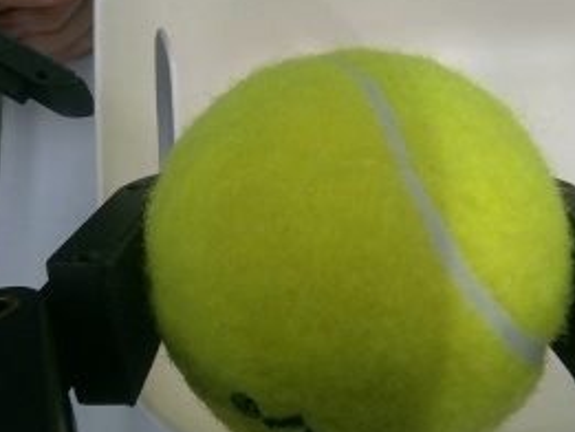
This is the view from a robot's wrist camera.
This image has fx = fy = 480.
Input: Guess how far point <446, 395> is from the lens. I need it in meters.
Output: It's about 0.060 meters away.
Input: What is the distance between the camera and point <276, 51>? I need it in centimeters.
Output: Somewhere near 25.4 centimeters.
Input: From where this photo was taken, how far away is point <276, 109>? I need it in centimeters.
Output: The depth is 6.5 centimeters.
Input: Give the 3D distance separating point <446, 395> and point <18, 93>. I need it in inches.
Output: I get 6.3 inches.
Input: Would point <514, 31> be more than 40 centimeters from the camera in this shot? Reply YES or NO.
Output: NO.
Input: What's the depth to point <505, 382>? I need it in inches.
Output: It's roughly 2.5 inches from the lens.
